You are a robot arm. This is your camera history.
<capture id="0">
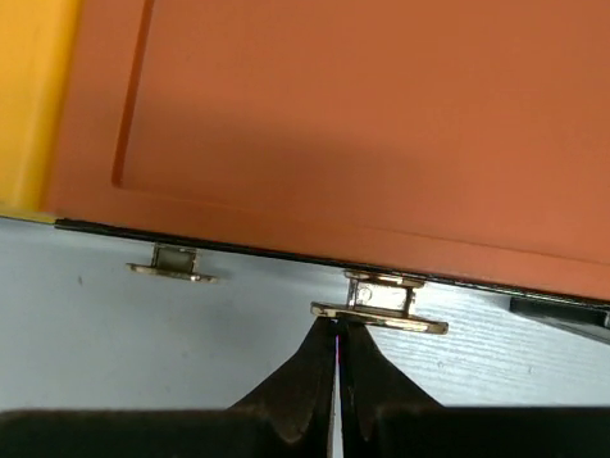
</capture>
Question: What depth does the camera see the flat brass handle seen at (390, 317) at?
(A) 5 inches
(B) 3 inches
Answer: (A)

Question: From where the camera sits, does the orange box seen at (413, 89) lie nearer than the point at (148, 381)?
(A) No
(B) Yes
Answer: (B)

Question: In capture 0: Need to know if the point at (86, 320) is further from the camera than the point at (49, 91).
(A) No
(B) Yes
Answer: (B)

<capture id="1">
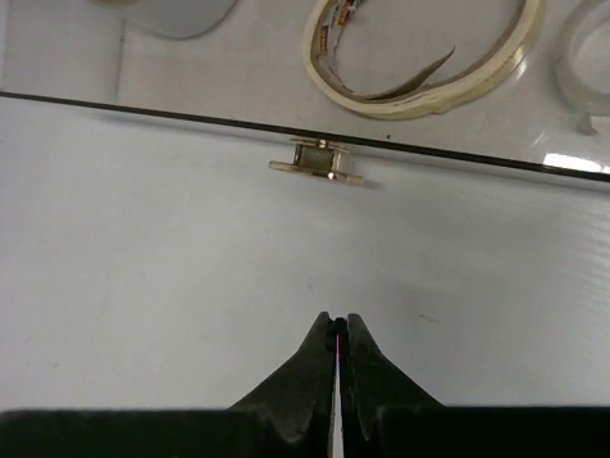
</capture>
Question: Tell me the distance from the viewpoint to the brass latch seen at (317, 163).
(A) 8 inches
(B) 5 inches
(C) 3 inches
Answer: (A)

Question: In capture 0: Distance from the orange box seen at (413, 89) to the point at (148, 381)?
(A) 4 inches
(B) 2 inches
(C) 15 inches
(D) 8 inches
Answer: (D)

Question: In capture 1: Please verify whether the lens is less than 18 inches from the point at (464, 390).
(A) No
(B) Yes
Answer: (B)

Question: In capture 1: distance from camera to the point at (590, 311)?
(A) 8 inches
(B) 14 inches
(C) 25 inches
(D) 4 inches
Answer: (A)

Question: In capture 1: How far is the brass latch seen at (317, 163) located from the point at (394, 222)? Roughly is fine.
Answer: 2 inches

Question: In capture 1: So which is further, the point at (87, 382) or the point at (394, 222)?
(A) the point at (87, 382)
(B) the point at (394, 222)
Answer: (A)

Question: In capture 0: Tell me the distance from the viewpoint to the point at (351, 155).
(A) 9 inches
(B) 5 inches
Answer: (B)

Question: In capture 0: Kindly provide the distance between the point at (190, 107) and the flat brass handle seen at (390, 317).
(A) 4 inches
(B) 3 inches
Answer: (B)

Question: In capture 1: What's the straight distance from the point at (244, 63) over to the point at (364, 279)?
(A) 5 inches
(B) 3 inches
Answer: (A)

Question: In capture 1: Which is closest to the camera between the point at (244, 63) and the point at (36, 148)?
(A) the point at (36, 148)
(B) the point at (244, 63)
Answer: (B)

